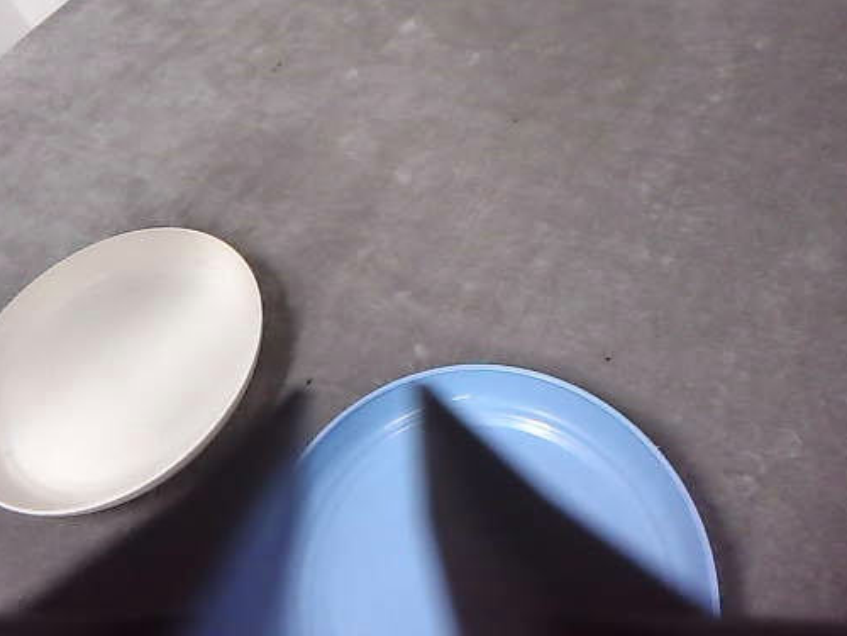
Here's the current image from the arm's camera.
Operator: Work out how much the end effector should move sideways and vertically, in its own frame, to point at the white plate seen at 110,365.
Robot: Shift 15.8 centimetres left and 18.9 centimetres down.
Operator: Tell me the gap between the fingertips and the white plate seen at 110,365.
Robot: Looks like 40.5 centimetres.
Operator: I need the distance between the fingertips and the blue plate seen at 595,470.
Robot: I'd put it at 27.7 centimetres.
